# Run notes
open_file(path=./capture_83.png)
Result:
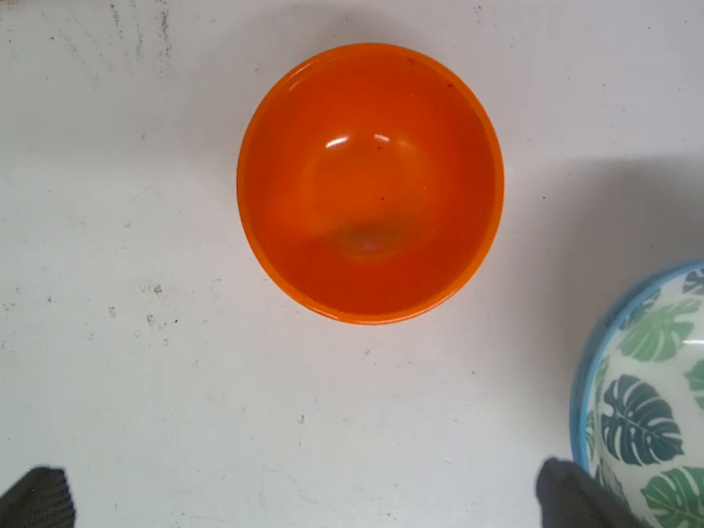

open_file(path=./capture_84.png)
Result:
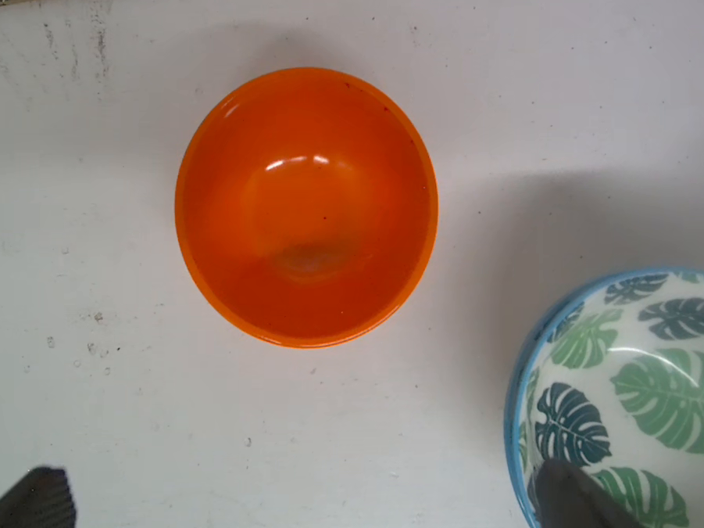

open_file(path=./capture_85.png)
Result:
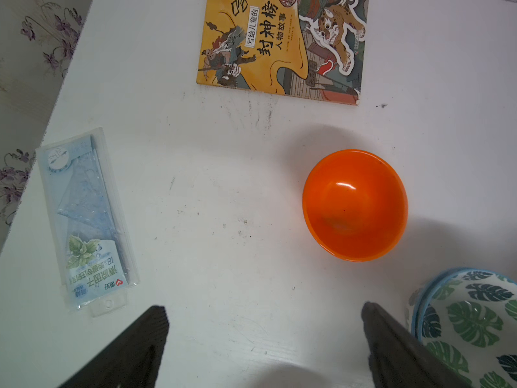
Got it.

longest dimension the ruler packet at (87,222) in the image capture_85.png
22.0 centimeters.
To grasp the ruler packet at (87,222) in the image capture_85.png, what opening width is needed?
Looks like 8.9 centimeters.
